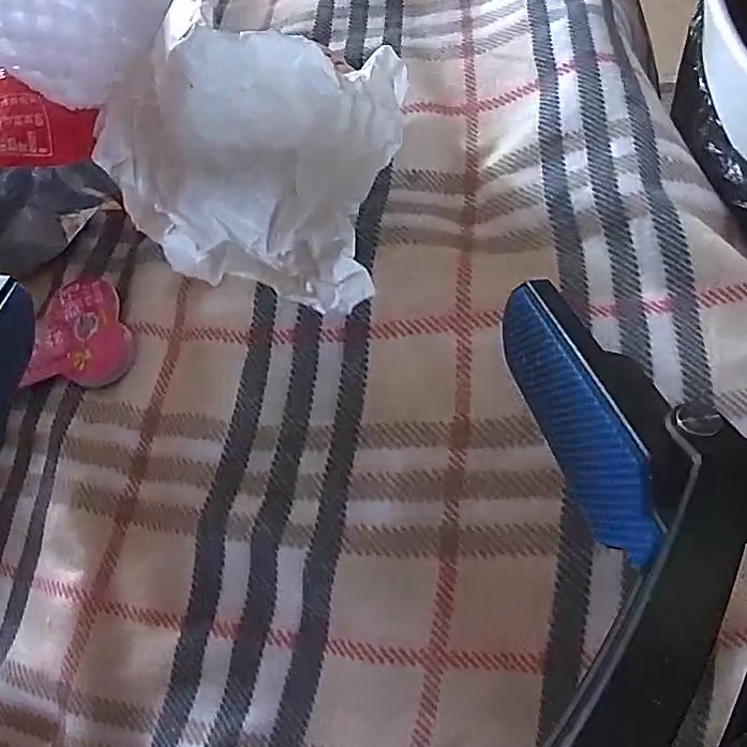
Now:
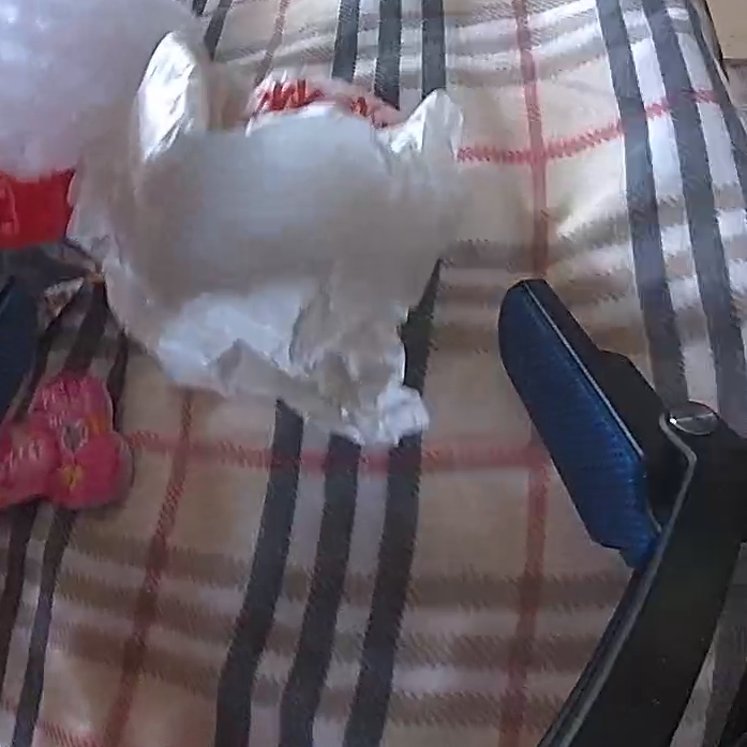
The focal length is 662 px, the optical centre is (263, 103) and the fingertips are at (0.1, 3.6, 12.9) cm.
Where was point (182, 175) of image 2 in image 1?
[186, 103]
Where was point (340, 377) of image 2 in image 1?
[306, 258]
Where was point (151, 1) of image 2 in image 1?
out of view
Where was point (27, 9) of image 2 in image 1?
out of view
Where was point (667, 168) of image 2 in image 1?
[571, 109]
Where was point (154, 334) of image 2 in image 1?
[159, 232]
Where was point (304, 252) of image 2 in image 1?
[278, 162]
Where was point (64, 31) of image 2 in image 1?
out of view
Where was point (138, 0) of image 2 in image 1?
out of view
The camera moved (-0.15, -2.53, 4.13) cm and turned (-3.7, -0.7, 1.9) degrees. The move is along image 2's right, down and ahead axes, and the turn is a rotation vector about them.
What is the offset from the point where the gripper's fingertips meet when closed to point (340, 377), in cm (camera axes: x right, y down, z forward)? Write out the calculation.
Same point in image 1: (306, 258)
Lens distortion: too large to triangulate
Depth by eye ≈ 11.7 cm
Right of the camera ≈ 1.5 cm
Down from the camera ≈ 5.2 cm
From the fingertips = (right, down, depth) − fingertips = (1.5, 5.2, 11.7) − (0.1, 3.6, 12.9) = (1.4, 1.6, -1.2) cm
Between the fingers? maybe
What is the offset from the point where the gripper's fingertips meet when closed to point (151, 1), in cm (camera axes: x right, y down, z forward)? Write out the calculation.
Same point in image 1: out of view, so can't triangulate
Depth by eye ≈ 14.0 cm
Right of the camera = (x − centre x) × depth / focal length = (151 − 263) × 14.0 / 662 = -2.4 cm
Down from the camera = (y − centre y) × depth / focal length = (1 − 103) × 14.0 / 662 = -2.2 cm
From the fingertips = (right, down, depth) − fingertips = (-2.4, -2.2, 14.0) − (0.1, 3.6, 12.9) = (-2.5, -5.8, 1.1) cm
Between the fingers? no
